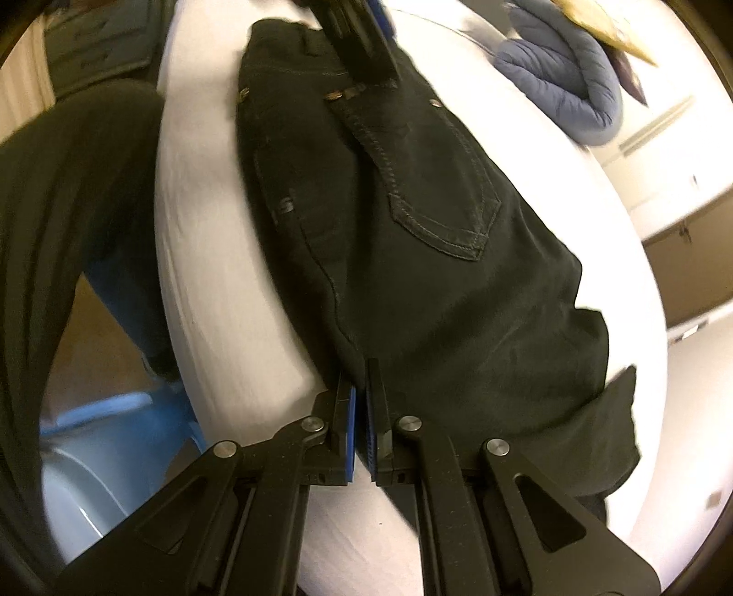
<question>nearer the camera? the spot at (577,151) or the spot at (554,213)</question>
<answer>the spot at (554,213)</answer>
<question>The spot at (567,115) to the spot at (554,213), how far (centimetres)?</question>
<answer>63.2 cm</answer>
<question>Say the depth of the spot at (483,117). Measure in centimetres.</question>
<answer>32.2 cm</answer>
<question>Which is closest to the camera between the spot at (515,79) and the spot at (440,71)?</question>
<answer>the spot at (440,71)</answer>
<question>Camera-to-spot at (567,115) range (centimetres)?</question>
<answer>55.1 cm</answer>
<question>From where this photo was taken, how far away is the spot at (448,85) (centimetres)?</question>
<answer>32.3 cm</answer>
